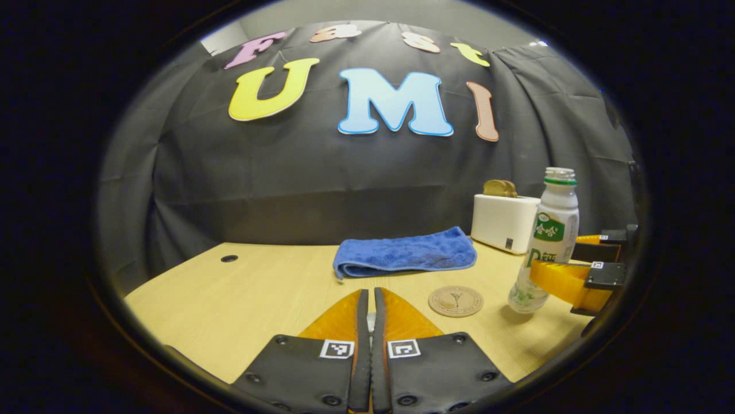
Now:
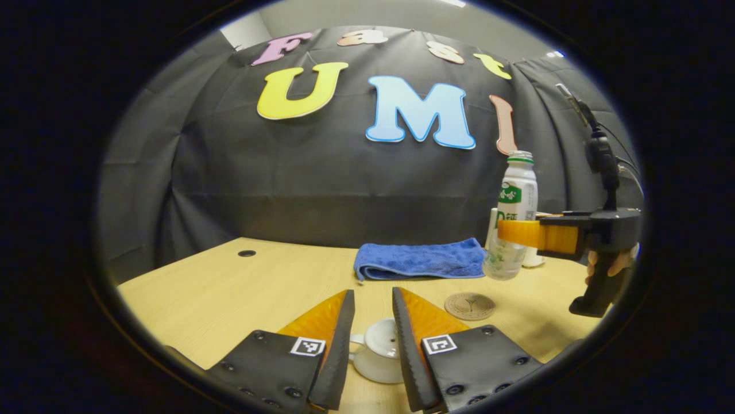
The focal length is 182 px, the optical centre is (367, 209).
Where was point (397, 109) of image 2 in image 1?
[370, 100]
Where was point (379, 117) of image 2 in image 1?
[352, 110]
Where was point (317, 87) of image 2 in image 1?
[287, 85]
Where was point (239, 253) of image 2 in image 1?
[222, 258]
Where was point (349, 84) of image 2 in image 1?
[320, 79]
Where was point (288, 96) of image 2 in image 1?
[259, 96]
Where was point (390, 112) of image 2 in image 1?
[363, 104]
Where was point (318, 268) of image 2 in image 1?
[299, 269]
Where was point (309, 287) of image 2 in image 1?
[290, 289]
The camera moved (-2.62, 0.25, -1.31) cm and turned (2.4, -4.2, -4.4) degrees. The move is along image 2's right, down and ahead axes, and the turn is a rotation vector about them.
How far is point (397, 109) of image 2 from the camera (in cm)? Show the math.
In image 1: (370, 100)
Lens distortion: too large to triangulate
Estimated depth: about 52.7 cm
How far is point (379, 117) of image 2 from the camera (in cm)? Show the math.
In image 1: (352, 110)
Lens distortion: too large to triangulate
Estimated depth: about 53.0 cm
